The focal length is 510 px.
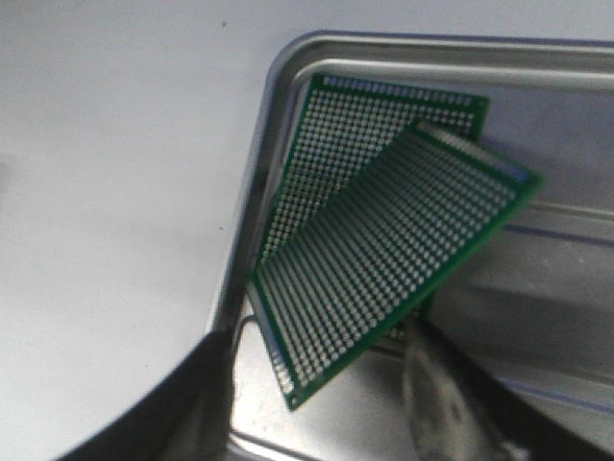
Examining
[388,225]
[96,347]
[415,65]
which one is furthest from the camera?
[96,347]

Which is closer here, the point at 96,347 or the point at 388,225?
the point at 388,225

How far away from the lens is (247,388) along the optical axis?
0.11 metres

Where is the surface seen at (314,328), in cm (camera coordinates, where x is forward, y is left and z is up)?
(13.8, -0.2, -2.6)

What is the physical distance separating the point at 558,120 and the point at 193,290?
13.1 cm

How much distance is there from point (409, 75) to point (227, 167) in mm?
72

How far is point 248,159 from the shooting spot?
180mm

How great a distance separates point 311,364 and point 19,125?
0.18m

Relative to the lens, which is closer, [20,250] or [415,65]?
[415,65]

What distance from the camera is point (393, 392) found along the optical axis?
0.11 meters

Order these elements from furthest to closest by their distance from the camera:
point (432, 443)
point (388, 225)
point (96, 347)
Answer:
point (96, 347) → point (388, 225) → point (432, 443)

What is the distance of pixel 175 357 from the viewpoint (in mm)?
181

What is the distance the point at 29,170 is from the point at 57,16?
7.1 centimetres

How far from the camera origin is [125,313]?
19.1 centimetres

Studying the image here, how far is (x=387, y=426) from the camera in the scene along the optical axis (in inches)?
6.00

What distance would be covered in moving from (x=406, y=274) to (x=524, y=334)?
0.04 meters

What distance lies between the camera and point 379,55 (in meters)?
0.17

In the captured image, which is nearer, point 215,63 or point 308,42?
point 308,42

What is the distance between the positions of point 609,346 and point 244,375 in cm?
10.0

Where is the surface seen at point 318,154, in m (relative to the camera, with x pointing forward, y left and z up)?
(0.174, -0.004, 0.026)

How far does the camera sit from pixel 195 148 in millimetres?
195

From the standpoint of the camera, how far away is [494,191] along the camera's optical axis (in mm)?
128

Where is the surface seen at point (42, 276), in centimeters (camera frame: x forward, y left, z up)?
(20.6, 10.5, -1.8)
